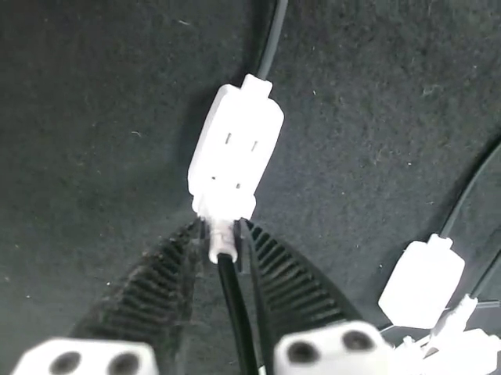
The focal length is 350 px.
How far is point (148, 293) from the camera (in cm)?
9.3
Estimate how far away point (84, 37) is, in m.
0.140
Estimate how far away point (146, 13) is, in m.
0.139
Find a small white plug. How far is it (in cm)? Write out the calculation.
Location: (423, 281)
Edge pixels: (401, 325), (445, 238)
Apparent size = √((445 − 401)² + (325 − 238)²) = 97 px
Physical size ≈ 5.7 cm
Depth = focal length × physical size / apparent size = 350 × 5.7 / 97 = 20.6 cm
